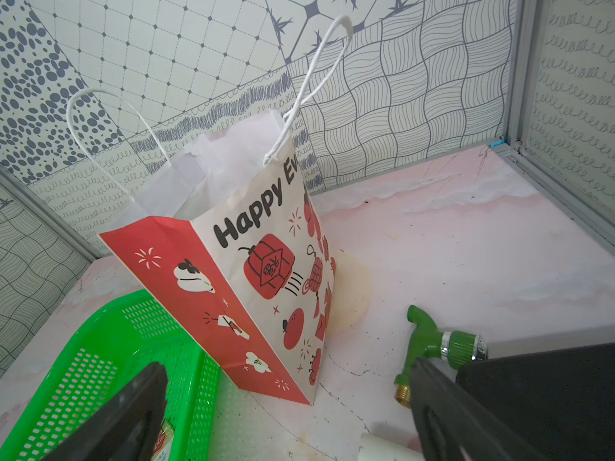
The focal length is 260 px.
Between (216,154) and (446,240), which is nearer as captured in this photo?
(216,154)

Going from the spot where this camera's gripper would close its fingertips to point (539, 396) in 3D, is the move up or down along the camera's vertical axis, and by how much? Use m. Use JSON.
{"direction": "down", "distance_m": 0.067}

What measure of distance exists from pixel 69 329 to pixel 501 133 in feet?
3.452

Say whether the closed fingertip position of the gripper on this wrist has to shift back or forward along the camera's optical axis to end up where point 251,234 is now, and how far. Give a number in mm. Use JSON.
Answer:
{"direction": "forward", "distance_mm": 95}

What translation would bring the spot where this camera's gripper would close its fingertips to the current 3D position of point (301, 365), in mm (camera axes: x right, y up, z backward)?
(0, -88, -187)

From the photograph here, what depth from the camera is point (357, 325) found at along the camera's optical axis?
0.366 meters

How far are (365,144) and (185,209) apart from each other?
424mm

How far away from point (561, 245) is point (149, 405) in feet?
1.523

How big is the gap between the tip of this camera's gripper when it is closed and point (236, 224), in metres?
0.108

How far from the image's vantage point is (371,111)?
0.545 m

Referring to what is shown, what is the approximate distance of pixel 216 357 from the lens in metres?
0.300

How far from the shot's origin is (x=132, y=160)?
0.609 metres

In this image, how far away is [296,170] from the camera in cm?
23.3

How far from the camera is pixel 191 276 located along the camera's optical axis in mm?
213

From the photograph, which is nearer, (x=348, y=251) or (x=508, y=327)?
(x=508, y=327)

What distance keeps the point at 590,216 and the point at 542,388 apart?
32.0cm

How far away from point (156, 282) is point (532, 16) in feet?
2.145

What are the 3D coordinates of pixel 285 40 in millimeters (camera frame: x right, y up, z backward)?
(-43, 325, -464)

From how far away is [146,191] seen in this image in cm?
26.8

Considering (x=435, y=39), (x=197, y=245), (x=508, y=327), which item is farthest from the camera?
(x=435, y=39)

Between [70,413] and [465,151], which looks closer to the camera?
[70,413]

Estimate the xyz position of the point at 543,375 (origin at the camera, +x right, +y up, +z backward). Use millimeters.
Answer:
(182, -105, -221)

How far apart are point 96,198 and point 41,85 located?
278 mm

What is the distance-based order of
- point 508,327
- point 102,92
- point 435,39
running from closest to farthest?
1. point 508,327
2. point 435,39
3. point 102,92

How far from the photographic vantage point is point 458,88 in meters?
0.523

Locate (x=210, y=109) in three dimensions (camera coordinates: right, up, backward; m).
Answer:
(-0.212, 0.244, -0.535)

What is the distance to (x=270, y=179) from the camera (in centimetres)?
19.6
